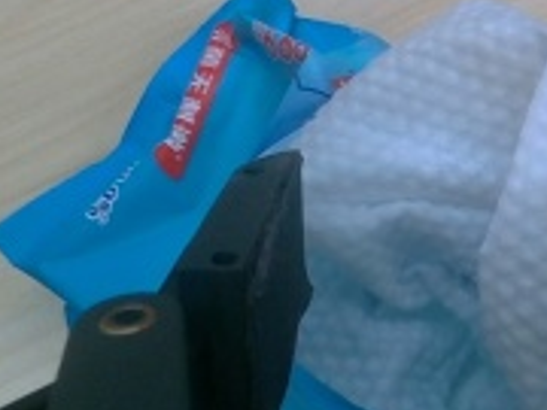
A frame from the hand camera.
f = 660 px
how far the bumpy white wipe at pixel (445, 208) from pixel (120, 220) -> About 9.6 cm apart.
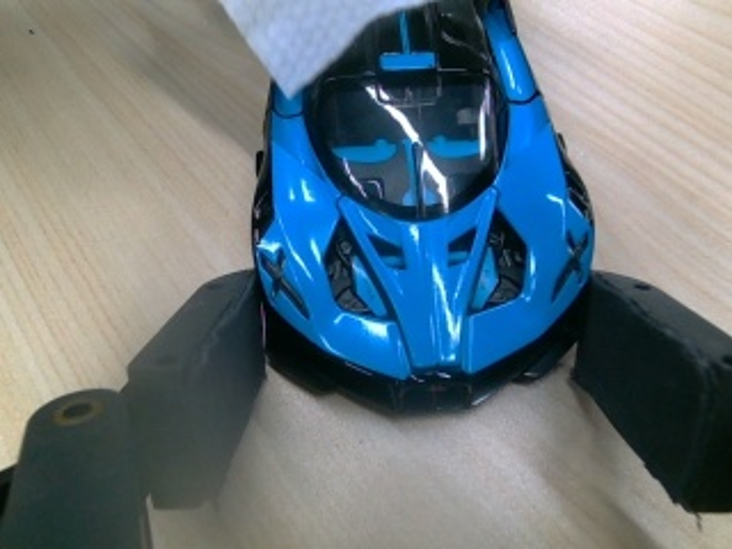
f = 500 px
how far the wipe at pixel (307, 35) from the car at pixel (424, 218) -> About 5.1 cm apart.
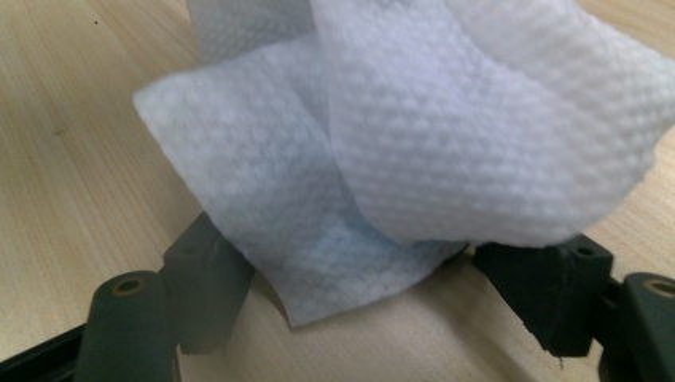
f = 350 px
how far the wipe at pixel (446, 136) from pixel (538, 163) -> About 1.7 cm apart.
